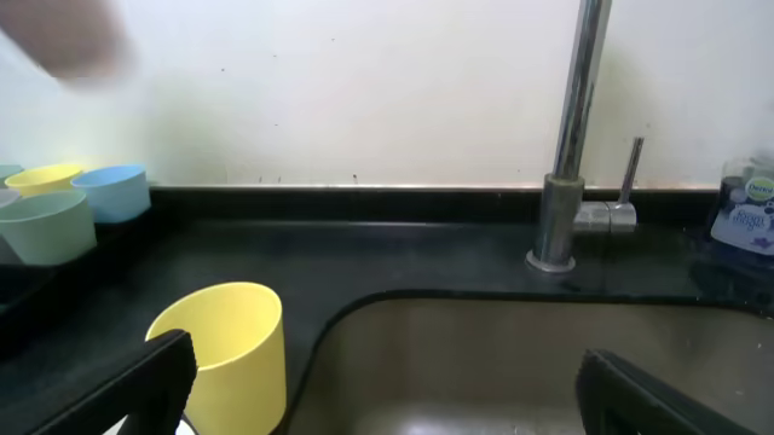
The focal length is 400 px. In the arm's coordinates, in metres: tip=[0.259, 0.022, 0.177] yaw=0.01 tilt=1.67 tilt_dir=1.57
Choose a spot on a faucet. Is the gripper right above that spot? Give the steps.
Faucet: pixel (575, 133)
Going straight down, the gripper lands: below the image
Offset right in the image ~ 0.136 m
Offset up in the image ~ 0.254 m
Image right, in the arm's axes = (cos(yaw), sin(yaw)) = (cos(0.01), sin(0.01)) = (1.000, 0.010)
Image up, in the arm's axes = (-sin(yaw), cos(yaw)) = (-0.010, 1.000)
Move = offset right * image right + offset up * image up = 0.136 * (1.000, 0.010) + 0.254 * (-0.010, 1.000) = (0.133, 0.255) m
New position = tip + move = (0.259, 0.022) + (0.133, 0.255) = (0.392, 0.277) m
Length of the move = sqrt(0.133**2 + 0.255**2) = 0.288 m
Lined up (within 0.02 m)? 0.288 >= 0.02, so no
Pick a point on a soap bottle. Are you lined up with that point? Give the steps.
Soap bottle: pixel (749, 207)
Going straight down, the gripper lands: below the image
Offset right in the image ~ 0.298 m
Offset up in the image ~ 0.258 m
Image right, in the arm's axes = (cos(yaw), sin(yaw)) = (cos(0.01), sin(0.01)) = (1.000, 0.010)
Image up, in the arm's axes = (-sin(yaw), cos(yaw)) = (-0.010, 1.000)
Move = offset right * image right + offset up * image up = 0.298 * (1.000, 0.010) + 0.258 * (-0.010, 1.000) = (0.295, 0.261) m
New position = tip + move = (0.259, 0.022) + (0.295, 0.261) = (0.554, 0.283) m
Length of the move = sqrt(0.295**2 + 0.261**2) = 0.394 m
Lined up (within 0.02 m)? 0.394 >= 0.02, so no
